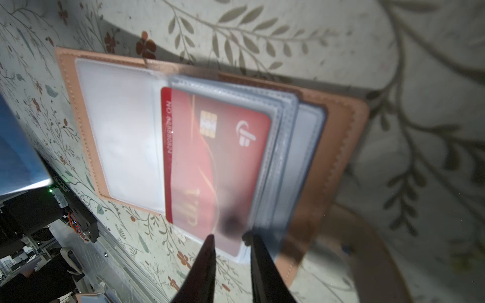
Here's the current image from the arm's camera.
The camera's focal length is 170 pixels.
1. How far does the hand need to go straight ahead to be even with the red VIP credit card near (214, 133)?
Roughly 7mm.
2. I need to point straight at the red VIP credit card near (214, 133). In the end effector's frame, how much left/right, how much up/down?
Left 10mm and up 60mm.
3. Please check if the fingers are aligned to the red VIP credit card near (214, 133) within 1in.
No.
